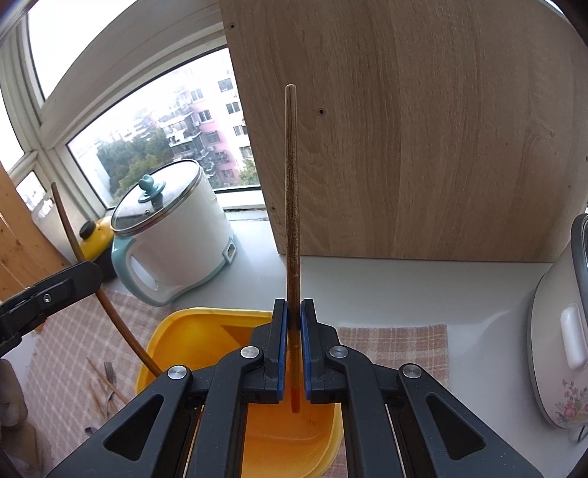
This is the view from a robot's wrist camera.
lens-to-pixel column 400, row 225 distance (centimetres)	28.5
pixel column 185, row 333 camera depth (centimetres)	17.0
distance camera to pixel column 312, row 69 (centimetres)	19.3
